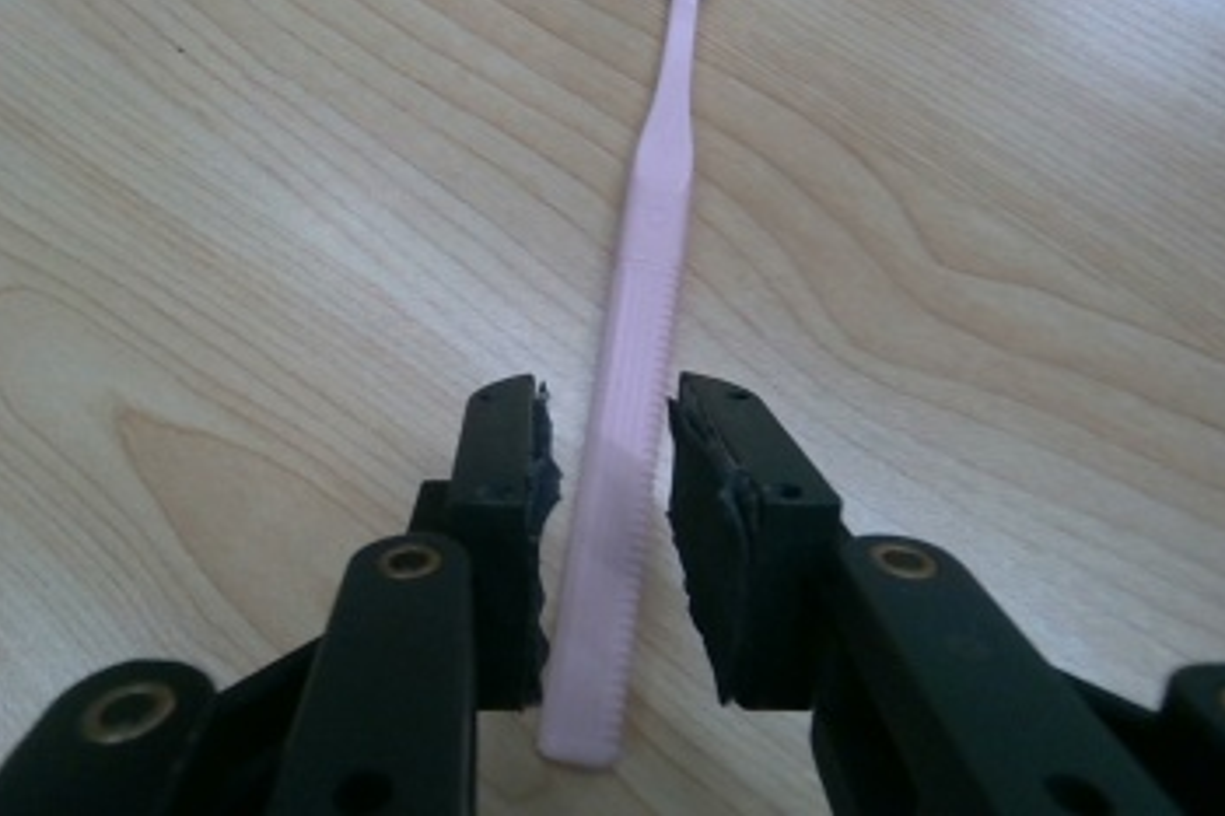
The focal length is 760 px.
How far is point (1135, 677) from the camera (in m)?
0.122
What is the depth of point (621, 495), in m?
0.135
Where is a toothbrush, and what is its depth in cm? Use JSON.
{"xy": [582, 723], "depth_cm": 12.1}
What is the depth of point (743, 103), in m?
0.161
